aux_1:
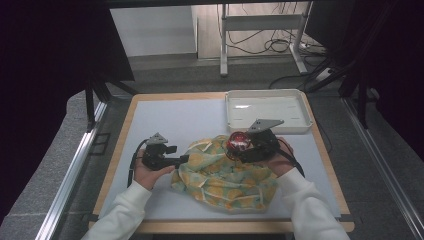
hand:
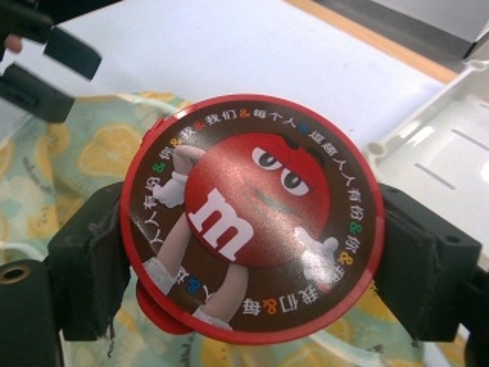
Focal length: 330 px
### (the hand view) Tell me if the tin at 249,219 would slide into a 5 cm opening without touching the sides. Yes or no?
No

